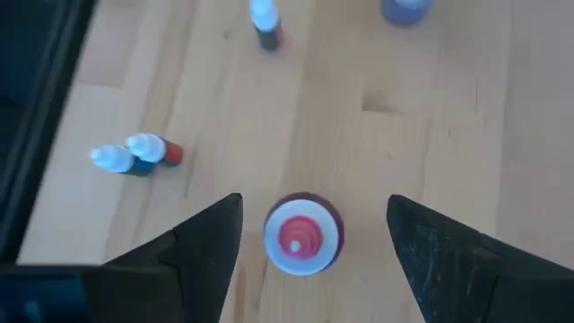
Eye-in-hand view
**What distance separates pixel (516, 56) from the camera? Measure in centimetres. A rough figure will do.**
20 cm

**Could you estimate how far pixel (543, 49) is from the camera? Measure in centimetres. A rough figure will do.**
20 cm

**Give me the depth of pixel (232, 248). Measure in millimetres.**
92 mm

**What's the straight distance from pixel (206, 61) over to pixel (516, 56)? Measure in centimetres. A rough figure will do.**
22 cm

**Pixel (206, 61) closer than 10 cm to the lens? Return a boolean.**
false

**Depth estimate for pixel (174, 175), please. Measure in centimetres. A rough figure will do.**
21 cm

